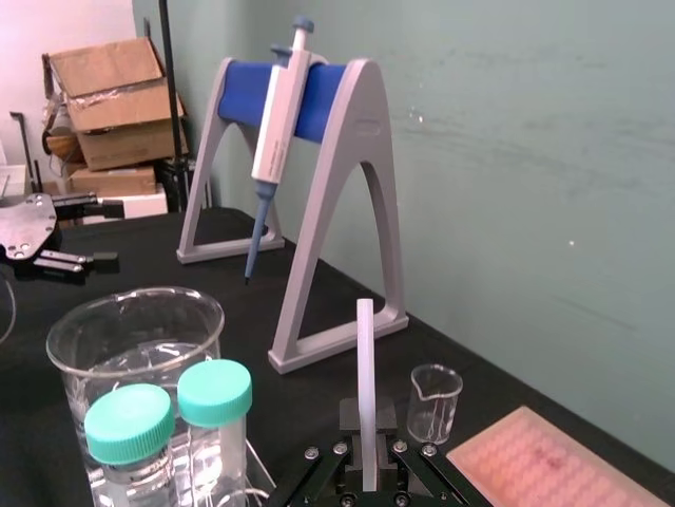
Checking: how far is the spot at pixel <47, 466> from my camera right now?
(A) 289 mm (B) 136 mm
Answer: A
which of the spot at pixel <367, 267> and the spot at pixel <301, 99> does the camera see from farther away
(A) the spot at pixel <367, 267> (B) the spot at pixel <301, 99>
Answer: A
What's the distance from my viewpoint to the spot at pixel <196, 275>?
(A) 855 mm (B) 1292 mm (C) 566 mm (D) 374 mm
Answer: C
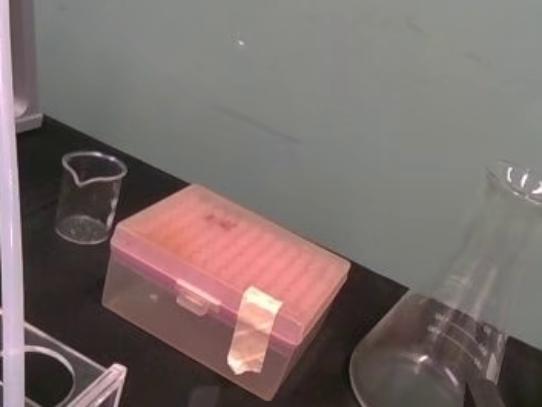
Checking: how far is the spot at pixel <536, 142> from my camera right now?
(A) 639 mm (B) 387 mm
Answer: A
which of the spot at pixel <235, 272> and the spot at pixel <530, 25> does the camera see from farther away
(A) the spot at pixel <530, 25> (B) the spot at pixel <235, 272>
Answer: A
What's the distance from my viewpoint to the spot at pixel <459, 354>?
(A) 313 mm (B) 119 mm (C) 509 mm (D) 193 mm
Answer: A
